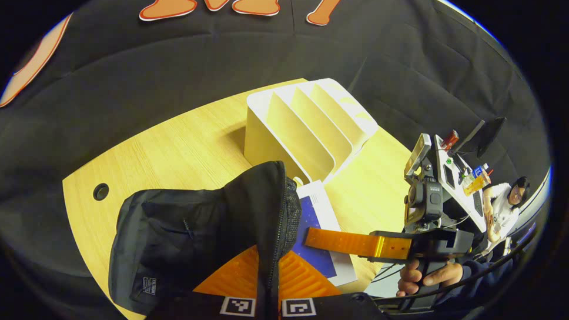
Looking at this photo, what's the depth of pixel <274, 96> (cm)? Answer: 41.5
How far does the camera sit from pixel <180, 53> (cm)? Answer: 34.2
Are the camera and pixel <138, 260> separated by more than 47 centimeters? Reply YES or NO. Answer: NO
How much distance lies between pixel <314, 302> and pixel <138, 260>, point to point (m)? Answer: 0.321
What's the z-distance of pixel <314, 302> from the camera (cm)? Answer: 5.8
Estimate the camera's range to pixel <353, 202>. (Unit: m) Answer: 0.472
